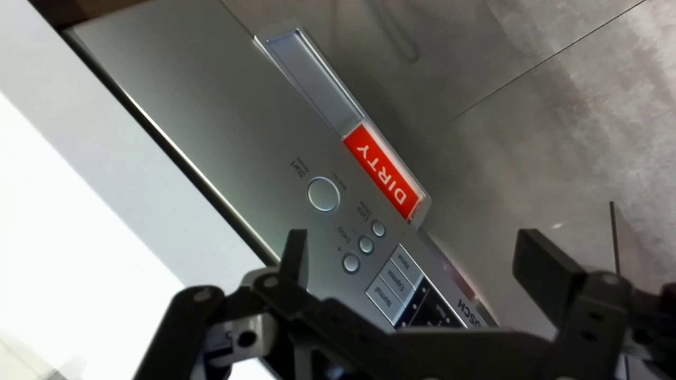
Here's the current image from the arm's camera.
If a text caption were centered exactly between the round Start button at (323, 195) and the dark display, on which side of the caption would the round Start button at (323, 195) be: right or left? left
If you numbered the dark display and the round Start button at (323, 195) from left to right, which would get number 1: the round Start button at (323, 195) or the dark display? the round Start button
